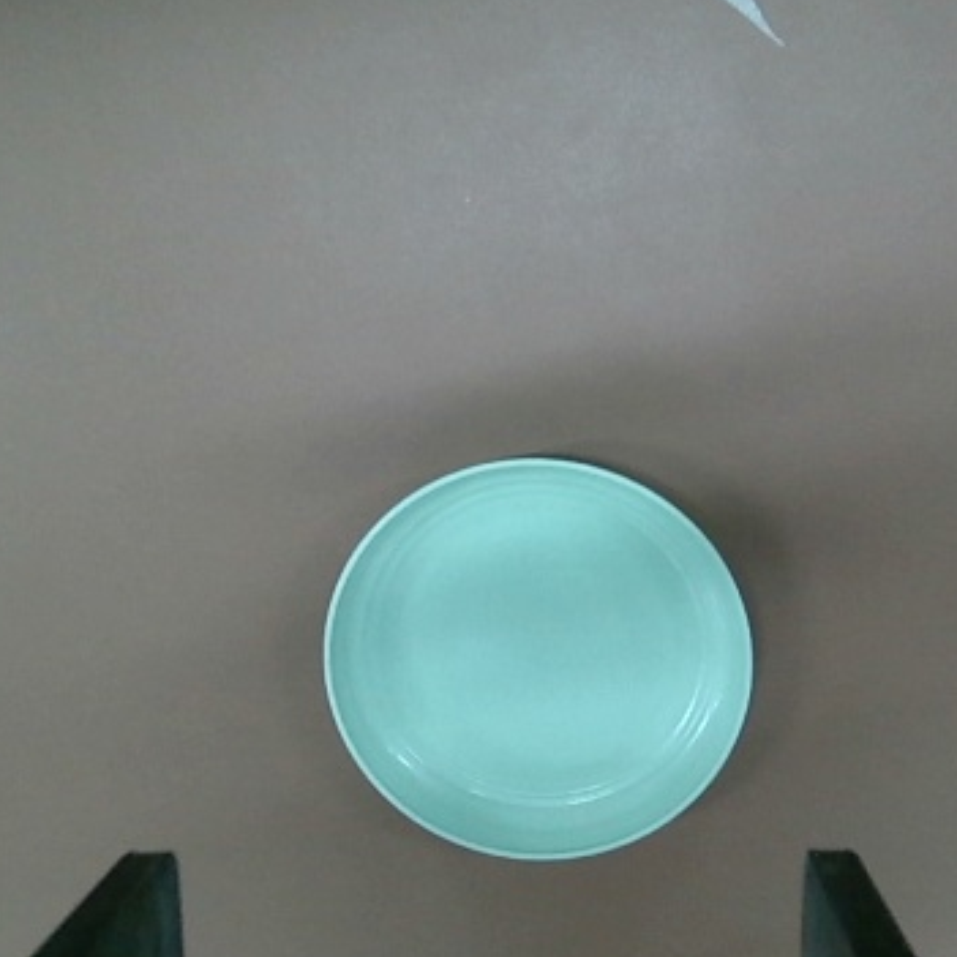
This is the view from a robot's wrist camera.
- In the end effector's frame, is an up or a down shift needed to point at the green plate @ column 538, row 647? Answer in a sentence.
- In the gripper frame, pointing straight at the green plate @ column 538, row 647 requires the gripper to move down.
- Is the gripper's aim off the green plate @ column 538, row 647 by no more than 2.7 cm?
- No.
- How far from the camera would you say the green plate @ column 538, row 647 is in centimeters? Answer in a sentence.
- The camera sees the green plate @ column 538, row 647 at a depth of 50 cm.
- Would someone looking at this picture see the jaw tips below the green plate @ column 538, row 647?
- Yes.
